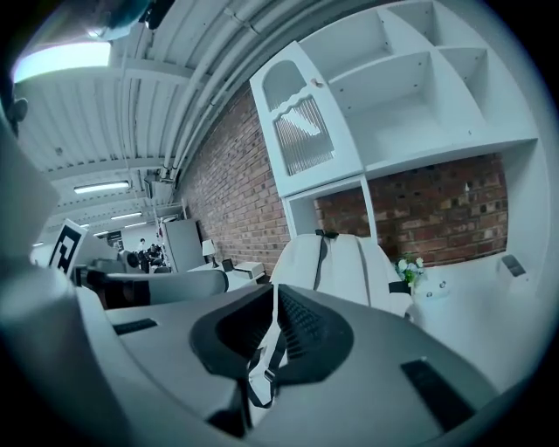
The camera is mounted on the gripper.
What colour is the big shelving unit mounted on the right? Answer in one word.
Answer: White
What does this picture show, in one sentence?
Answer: It shows a fisheye view past a robot gripper into a large room with a brick wall, a shelved cabinet and an exposed ceiling with pipes.
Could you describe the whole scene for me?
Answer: This is a wide-angle, tilted view of an indoor room with a brick wall and a ribbed ceiling lined with pipes and bright strip lights. A cabinet with open shelves and a glazed door stands on the right, with a small bunch of flowers below it. Dark gripper fingers reach in from the bottom, and various furniture and equipment stretch into the background on the left.
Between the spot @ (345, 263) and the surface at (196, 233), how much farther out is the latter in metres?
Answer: about 1.76 m
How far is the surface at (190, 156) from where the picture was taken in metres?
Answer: about 1.99 m
